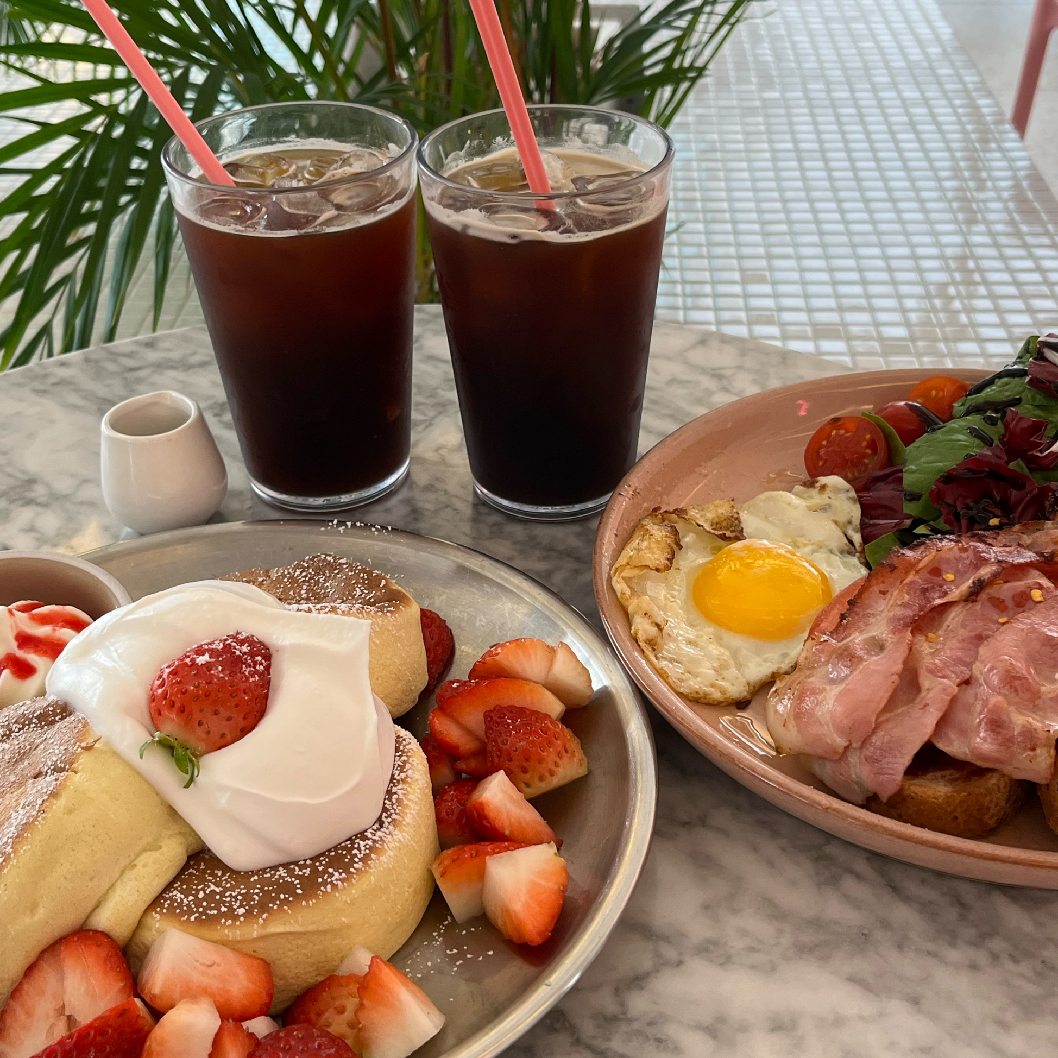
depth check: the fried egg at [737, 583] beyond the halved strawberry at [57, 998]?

yes

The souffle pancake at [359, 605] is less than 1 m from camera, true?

yes

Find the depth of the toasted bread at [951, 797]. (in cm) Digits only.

52

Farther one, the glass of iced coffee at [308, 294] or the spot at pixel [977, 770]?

glass of iced coffee at [308, 294]

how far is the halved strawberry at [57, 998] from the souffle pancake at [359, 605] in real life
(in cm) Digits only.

14

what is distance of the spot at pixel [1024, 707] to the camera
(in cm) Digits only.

52

